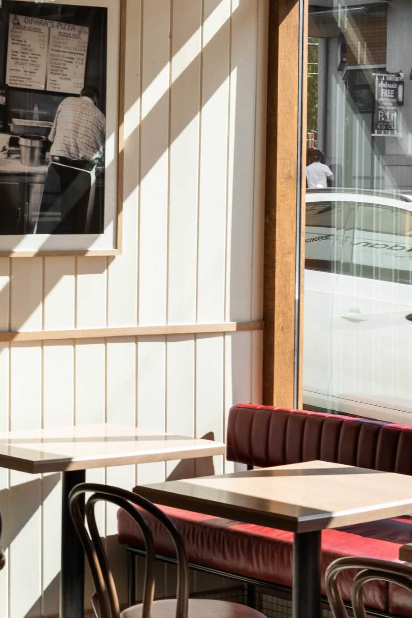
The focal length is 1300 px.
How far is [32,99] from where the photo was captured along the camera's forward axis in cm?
502

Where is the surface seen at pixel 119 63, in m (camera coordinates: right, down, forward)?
(-0.35, -0.99, 5.22)

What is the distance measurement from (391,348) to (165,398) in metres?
0.96

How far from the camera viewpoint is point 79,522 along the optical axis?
3.77m

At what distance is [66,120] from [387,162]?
4.39 ft

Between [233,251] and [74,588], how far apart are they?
1.65m

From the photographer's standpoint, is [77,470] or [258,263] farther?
[258,263]

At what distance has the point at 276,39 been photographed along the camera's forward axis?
5.65 meters

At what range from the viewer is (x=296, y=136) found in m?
5.71

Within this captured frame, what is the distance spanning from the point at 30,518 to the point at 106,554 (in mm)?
332

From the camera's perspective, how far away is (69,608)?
477 cm

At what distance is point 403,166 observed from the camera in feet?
17.4

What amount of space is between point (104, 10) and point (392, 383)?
75.3 inches

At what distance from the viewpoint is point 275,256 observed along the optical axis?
5.71 meters

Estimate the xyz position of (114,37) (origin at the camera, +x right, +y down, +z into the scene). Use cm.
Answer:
(-37, -110, 520)

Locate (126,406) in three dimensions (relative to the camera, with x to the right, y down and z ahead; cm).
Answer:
(-33, 40, 537)

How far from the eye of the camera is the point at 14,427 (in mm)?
5081

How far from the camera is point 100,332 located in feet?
17.2

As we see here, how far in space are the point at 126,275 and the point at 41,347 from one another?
18.9 inches

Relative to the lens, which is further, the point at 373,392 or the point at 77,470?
the point at 373,392
